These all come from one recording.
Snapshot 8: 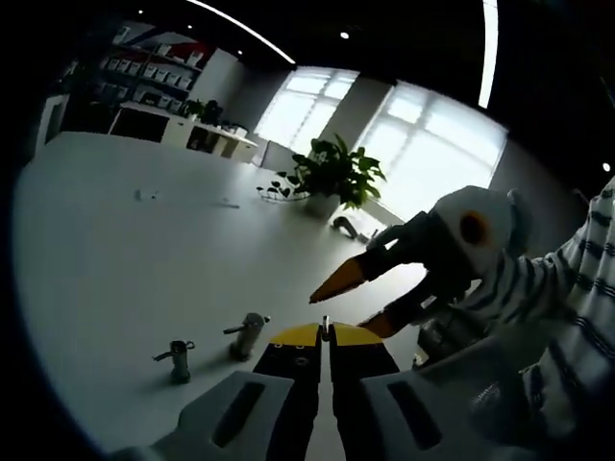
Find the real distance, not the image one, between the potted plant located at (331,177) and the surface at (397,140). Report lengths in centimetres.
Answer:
209.3 cm.
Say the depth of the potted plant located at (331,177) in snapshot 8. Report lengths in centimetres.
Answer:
80.4 cm.
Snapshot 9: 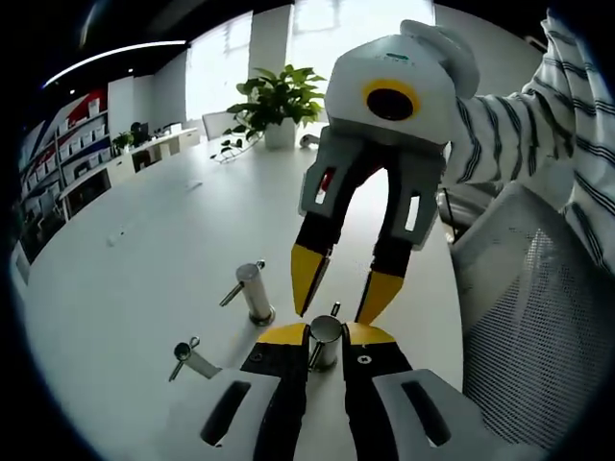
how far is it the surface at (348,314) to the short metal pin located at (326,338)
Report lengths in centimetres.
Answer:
8.7 cm.
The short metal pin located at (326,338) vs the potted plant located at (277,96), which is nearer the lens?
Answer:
The short metal pin.
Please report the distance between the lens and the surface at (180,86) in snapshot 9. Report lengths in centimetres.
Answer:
253.9 cm.
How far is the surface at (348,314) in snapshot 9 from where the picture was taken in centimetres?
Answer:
19.4 cm.
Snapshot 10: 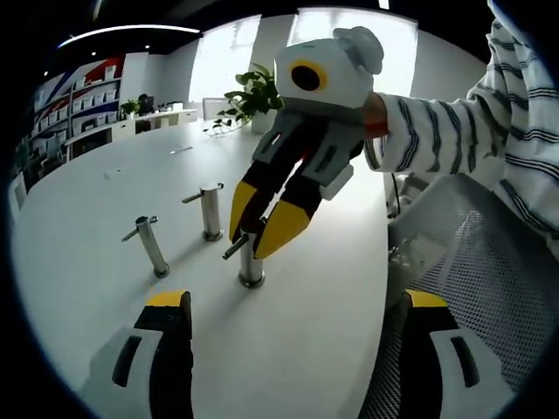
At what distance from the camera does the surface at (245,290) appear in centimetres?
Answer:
15.8 cm.
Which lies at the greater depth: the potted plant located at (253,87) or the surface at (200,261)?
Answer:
The potted plant located at (253,87).
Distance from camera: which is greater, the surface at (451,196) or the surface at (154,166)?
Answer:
The surface at (154,166).
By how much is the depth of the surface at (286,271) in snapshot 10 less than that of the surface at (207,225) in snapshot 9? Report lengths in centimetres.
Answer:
11.8 cm.
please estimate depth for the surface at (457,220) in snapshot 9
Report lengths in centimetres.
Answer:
99.8 cm.
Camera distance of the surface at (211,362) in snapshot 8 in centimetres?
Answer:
15.7 cm.
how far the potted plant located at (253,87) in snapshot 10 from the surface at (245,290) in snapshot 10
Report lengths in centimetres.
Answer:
83.9 cm.
